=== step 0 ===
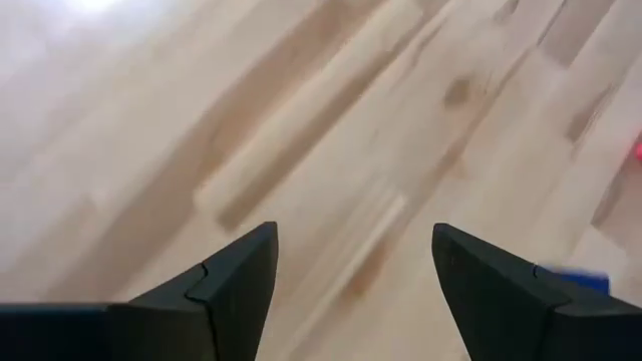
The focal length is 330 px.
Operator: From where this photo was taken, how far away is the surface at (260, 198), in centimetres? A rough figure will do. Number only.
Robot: 26
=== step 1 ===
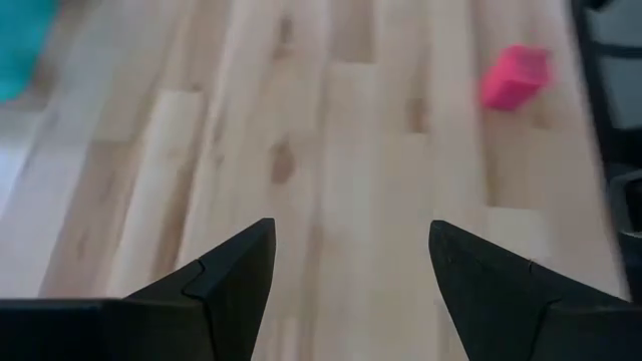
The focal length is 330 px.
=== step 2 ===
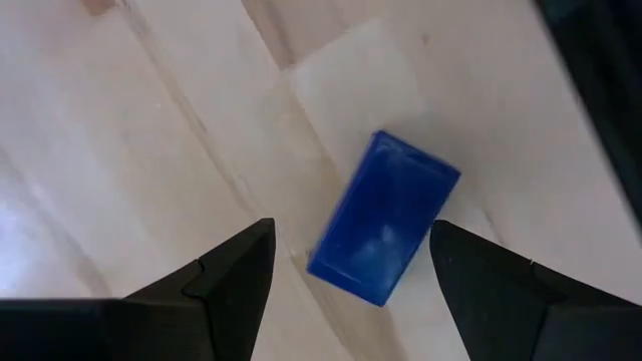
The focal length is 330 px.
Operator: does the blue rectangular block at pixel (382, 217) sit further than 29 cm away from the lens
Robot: No
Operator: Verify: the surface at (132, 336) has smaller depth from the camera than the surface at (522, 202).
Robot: Yes
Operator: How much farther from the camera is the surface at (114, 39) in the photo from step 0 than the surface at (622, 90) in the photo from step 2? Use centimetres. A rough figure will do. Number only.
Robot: 15
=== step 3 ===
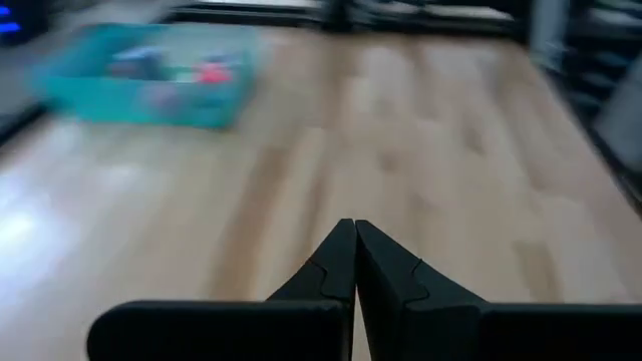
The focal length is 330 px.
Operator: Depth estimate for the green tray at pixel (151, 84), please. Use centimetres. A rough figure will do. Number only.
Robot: 40
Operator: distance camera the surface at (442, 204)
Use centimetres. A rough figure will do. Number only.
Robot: 35
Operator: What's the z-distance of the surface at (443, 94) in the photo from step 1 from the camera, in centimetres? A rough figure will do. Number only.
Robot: 27
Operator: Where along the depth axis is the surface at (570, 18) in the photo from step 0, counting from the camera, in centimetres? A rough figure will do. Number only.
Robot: 33
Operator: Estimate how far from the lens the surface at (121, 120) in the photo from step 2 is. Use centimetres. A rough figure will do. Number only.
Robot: 14
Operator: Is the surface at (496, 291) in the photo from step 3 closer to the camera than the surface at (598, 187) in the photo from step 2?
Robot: No
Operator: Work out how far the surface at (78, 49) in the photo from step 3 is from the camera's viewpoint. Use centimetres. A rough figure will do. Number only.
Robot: 46
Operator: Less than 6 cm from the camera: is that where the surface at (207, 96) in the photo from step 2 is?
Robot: No
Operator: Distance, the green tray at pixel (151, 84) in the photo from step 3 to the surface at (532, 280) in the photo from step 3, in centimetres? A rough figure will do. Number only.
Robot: 46
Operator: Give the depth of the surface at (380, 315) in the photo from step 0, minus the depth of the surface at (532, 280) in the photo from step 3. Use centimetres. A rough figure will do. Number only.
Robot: -4
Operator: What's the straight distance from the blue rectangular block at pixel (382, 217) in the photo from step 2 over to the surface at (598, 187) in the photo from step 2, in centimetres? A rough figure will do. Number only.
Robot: 9
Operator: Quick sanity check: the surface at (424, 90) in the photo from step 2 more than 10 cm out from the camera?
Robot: Yes
